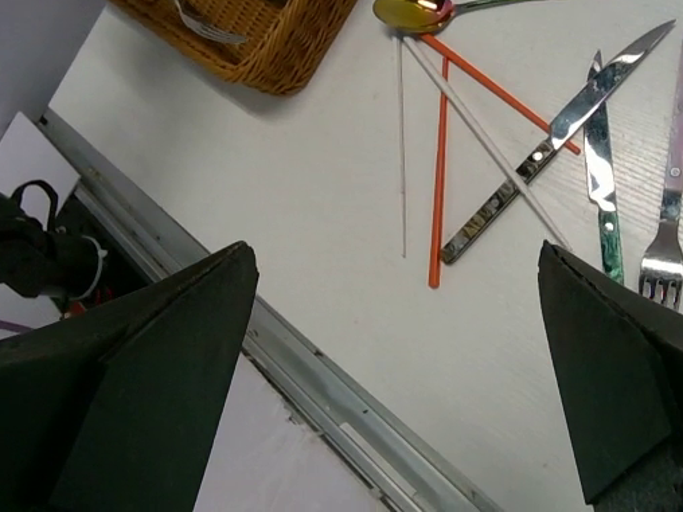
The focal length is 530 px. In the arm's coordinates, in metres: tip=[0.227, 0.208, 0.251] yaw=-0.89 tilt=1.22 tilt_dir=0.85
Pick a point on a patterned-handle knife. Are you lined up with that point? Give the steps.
Patterned-handle knife: at (613, 74)
Where the gripper would land, going straight down: (555, 317)
Error right in the picture ≈ 0.054 m
Error up in the picture ≈ 0.166 m
Picture right, in the arm's axes = (cos(yaw), sin(yaw)) = (cos(-0.89), sin(-0.89)) = (0.629, -0.777)
Picture up, in the arm's axes = (-sin(yaw), cos(yaw)) = (0.777, 0.629)
Move = error right × picture right + error up × picture up = 0.054 × (0.629, -0.777) + 0.166 × (0.777, 0.629) = (0.163, 0.062) m
New position = tip + move = (0.227, 0.208) + (0.163, 0.062) = (0.390, 0.270) m
Distance to move = √(0.163² + 0.062²) = 0.174 m
Lined up (within 0.02 m)? 0.174 ≥ 0.02, so no
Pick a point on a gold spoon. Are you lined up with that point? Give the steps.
Gold spoon: at (408, 8)
Where the gripper would land, going straight down: (555, 317)
Error right in the picture ≈ -0.097 m
Error up in the picture ≈ 0.250 m
Picture right, in the arm's axes = (cos(yaw), sin(yaw)) = (cos(-0.89), sin(-0.89)) = (0.629, -0.777)
Picture up, in the arm's axes = (-sin(yaw), cos(yaw)) = (0.777, 0.629)
Move = error right × picture right + error up × picture up = -0.097 × (0.629, -0.777) + 0.250 × (0.777, 0.629) = (0.133, 0.233) m
New position = tip + move = (0.227, 0.208) + (0.133, 0.233) = (0.360, 0.441) m
Distance to move = √(0.133² + 0.233²) = 0.268 m
Lined up (within 0.02 m)? 0.268 ≥ 0.02, so no
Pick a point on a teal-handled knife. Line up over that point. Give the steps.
Teal-handled knife: at (596, 129)
Where the gripper would land, going straight down: (555, 317)
Error right in the picture ≈ 0.038 m
Error up in the picture ≈ 0.128 m
Picture right, in the arm's axes = (cos(yaw), sin(yaw)) = (cos(-0.89), sin(-0.89)) = (0.629, -0.777)
Picture up, in the arm's axes = (-sin(yaw), cos(yaw)) = (0.777, 0.629)
Move = error right × picture right + error up × picture up = 0.038 × (0.629, -0.777) + 0.128 × (0.777, 0.629) = (0.123, 0.051) m
New position = tip + move = (0.227, 0.208) + (0.123, 0.051) = (0.350, 0.259) m
Distance to move = √(0.123² + 0.051²) = 0.133 m
Lined up already (within 0.02 m)? 0.133 ≥ 0.02, so no
